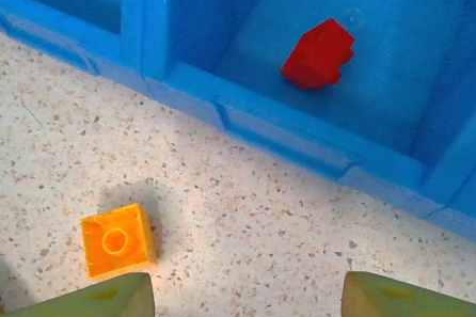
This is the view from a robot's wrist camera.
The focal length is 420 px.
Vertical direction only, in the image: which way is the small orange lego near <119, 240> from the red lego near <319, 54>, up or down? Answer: down
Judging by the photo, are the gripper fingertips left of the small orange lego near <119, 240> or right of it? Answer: right
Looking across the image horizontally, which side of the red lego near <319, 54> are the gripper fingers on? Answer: left
